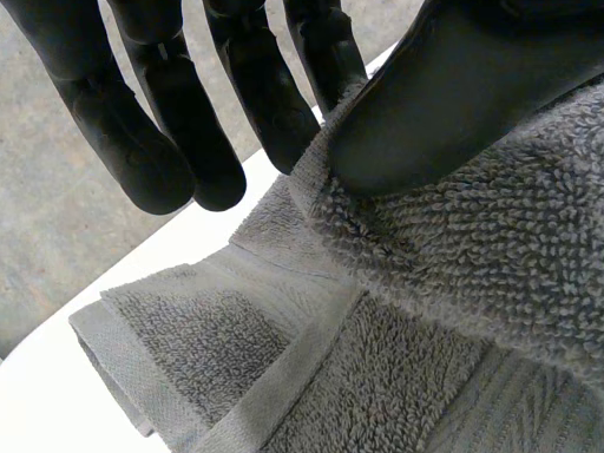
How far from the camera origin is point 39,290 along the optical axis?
63.1cm

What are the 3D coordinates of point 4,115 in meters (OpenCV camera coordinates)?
(-0.380, -0.142, 0.574)

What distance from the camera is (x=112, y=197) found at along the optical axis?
0.638 metres

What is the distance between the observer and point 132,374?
8.35 inches

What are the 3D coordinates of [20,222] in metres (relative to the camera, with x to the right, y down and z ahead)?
(-0.376, -0.005, 0.605)

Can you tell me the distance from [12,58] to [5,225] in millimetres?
216

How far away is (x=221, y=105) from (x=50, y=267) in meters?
0.329

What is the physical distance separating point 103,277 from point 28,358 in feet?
0.442

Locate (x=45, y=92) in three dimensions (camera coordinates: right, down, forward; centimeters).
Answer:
(-33.3, -17.4, 58.5)

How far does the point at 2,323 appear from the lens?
62.3 cm

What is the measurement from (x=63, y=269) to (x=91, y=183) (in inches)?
5.01

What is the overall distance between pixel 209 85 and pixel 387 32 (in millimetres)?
299

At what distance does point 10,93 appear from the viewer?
571 mm

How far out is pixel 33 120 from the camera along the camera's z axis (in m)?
0.586

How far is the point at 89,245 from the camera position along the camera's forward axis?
64.1 cm

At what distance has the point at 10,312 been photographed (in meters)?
0.623

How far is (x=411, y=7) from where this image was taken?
73.5 cm

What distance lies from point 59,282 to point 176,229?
183 millimetres
